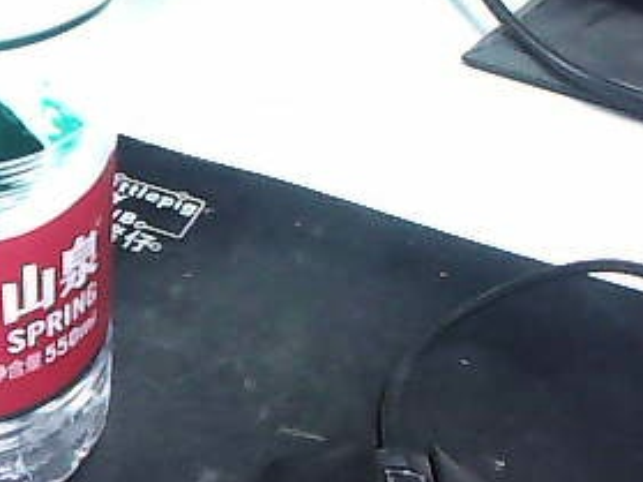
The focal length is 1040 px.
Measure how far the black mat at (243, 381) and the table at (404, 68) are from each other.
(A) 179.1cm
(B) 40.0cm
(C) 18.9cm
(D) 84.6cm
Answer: C
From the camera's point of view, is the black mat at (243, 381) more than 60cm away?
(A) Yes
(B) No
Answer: B
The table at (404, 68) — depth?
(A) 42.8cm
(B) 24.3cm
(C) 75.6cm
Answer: A
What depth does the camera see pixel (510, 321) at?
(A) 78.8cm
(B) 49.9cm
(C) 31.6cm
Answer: C
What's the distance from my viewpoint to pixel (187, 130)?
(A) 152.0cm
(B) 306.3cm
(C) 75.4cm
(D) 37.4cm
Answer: D
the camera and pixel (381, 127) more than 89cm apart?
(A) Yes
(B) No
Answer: B
